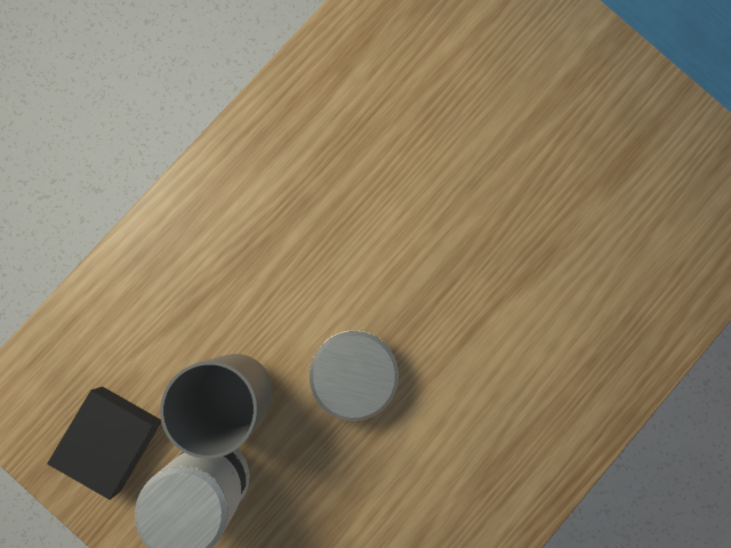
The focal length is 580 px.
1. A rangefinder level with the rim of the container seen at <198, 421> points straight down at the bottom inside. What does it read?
10.3 cm
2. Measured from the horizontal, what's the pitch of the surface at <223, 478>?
90°
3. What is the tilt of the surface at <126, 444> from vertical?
90°
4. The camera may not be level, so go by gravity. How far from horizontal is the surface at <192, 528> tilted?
0°
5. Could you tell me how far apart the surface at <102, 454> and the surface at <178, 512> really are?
12.8 cm
